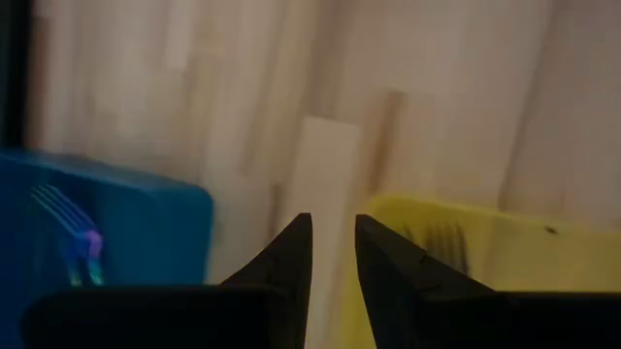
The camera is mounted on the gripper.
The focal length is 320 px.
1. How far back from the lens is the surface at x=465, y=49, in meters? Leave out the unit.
0.19
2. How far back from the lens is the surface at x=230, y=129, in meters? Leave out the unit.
0.23
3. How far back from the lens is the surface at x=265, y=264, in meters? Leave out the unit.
0.07
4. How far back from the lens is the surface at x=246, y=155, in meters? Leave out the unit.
0.23
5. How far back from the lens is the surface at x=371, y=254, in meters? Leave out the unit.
0.09
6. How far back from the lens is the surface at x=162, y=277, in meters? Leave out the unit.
0.26
